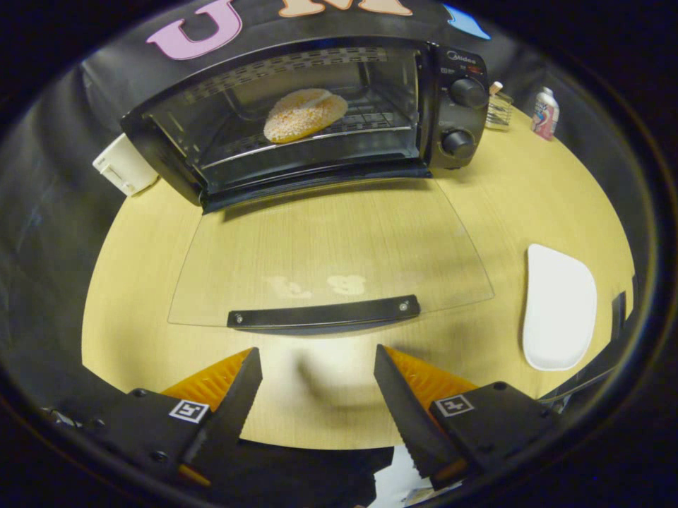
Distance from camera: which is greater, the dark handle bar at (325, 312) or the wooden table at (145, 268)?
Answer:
For the dark handle bar at (325, 312) versus the wooden table at (145, 268), the deeper object is the wooden table.
